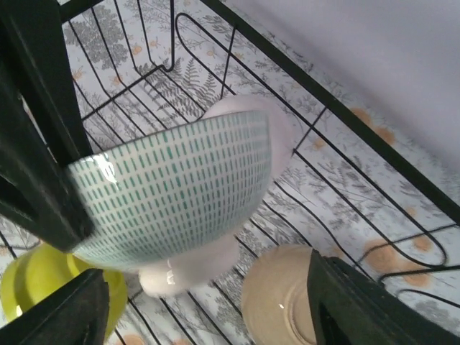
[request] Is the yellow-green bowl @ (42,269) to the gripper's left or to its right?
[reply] left
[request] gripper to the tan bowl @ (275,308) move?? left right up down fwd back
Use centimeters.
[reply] right by 6.0 / down by 14.6 / forward by 12.0
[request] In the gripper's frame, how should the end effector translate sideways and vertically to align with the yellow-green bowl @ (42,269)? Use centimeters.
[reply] left by 13.0 / down by 10.1
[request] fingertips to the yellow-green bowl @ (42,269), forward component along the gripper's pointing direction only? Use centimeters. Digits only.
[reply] 11.3
